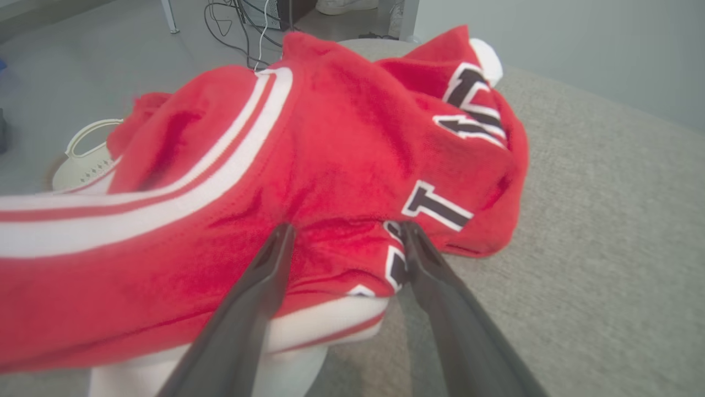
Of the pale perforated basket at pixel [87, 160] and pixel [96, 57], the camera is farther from pixel [96, 57].
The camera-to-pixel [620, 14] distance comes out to 33 cm.
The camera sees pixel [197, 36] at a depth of 107 cm.
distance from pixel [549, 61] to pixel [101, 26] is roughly 178 cm
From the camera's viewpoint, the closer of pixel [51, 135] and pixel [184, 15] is pixel [51, 135].
